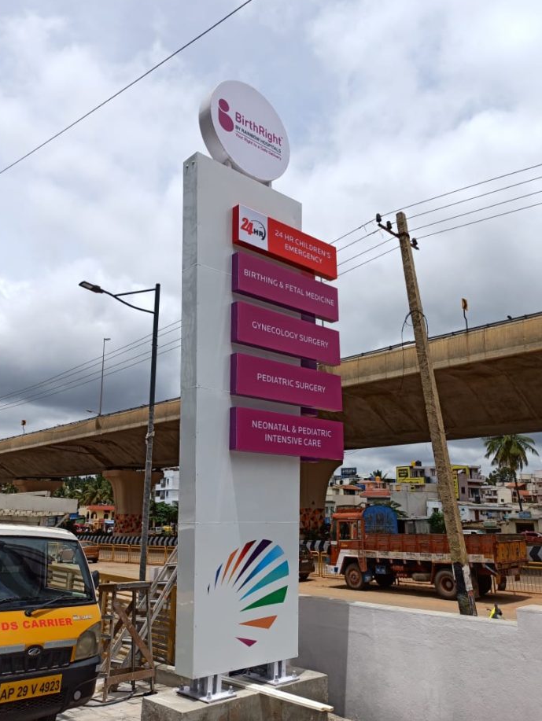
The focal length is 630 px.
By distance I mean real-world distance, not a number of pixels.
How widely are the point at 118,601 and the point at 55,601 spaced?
328cm

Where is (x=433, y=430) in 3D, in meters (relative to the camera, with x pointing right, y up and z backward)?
(3.16, -1.36, -12.25)

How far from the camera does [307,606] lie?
9433 millimetres

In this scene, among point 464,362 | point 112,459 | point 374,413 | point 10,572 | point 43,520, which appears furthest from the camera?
point 112,459

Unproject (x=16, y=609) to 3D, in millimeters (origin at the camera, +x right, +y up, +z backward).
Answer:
(-2672, -2612, -6559)

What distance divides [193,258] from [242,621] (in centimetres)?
449

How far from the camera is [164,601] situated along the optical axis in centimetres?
1045

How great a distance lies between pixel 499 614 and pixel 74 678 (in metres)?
6.60

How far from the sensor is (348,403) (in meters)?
32.1

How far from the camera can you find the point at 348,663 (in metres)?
8.68

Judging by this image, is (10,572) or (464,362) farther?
(464,362)

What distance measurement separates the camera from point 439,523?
1721 inches

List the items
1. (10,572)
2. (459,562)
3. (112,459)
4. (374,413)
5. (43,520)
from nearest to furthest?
(10,572) < (459,562) < (43,520) < (374,413) < (112,459)

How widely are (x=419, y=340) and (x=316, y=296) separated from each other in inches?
162

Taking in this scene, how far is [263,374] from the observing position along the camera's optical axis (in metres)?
8.24

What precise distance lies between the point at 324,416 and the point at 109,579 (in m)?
23.6

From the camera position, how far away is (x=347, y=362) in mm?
29753

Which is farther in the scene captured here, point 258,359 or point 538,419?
point 538,419

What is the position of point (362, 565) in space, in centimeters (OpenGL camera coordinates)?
(352, -793, -2428)

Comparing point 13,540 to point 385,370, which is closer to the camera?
point 13,540

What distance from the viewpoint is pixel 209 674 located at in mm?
7023

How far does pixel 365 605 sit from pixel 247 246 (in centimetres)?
524

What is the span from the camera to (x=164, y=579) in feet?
36.4
